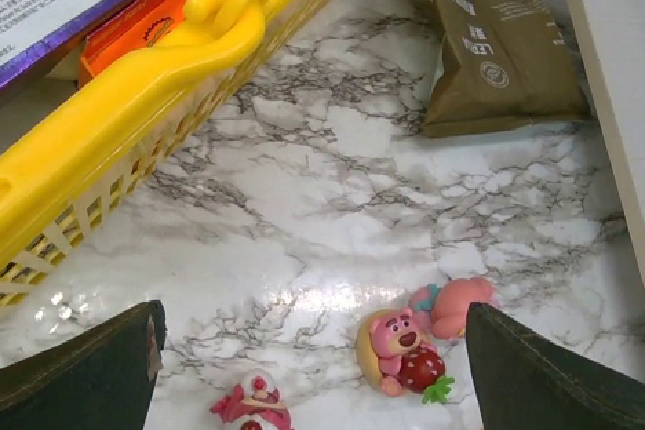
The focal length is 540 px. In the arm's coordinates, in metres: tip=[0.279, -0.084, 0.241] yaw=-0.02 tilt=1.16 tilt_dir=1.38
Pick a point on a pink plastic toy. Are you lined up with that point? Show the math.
Pink plastic toy: pixel (254, 414)
Where the gripper would land if it went straight down: (202, 358)
Gap right in the picture ≈ 0.024 m
Gap up in the picture ≈ -0.034 m
Picture right, in the arm's axes = (cos(yaw), sin(yaw)) = (cos(-0.02), sin(-0.02)) = (1.000, -0.020)
Picture up, in the arm's axes = (-sin(yaw), cos(yaw)) = (0.020, 1.000)
Move = gap right × picture right + gap up × picture up = 0.024 × (1.000, -0.020) + (-0.034) × (0.020, 1.000) = (0.023, -0.034) m
New position = tip + move = (0.279, -0.084) + (0.023, -0.034) = (0.302, -0.118) m
Length of the move = √(0.023² + (-0.034)²) = 0.041 m
Lined up (within 0.02 m)? 0.041 ≥ 0.02, so no
